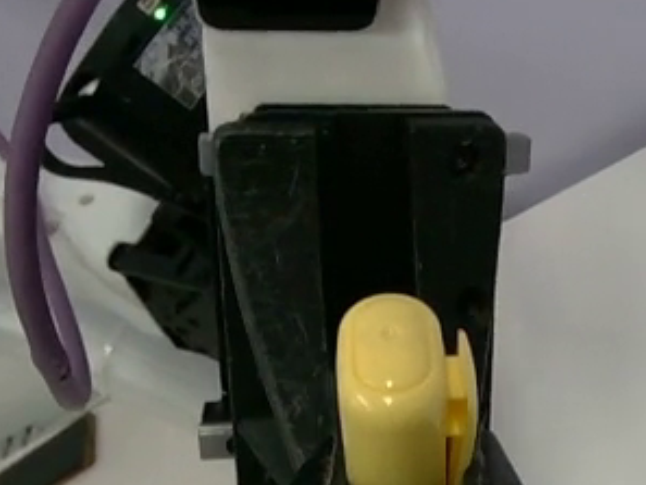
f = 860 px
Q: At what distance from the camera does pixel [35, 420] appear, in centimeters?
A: 98.5 cm
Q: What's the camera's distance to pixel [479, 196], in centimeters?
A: 20.1 cm
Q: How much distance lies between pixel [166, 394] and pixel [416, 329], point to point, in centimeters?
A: 38.6 cm
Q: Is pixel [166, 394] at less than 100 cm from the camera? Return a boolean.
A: true
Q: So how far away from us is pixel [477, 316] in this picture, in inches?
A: 7.9 in
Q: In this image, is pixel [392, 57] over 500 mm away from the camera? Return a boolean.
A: false
